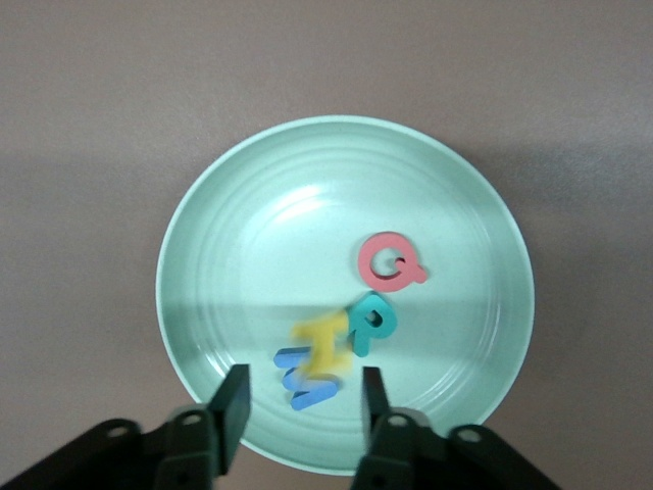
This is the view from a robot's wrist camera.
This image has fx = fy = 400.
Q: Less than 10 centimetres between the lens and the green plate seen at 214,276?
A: no
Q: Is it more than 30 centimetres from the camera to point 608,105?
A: no
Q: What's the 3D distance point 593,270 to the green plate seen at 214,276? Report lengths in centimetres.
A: 21.5 centimetres
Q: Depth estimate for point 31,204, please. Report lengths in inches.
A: 9.5 inches
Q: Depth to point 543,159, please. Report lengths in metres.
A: 0.210 metres
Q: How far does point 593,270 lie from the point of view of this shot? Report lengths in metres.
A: 0.219 metres
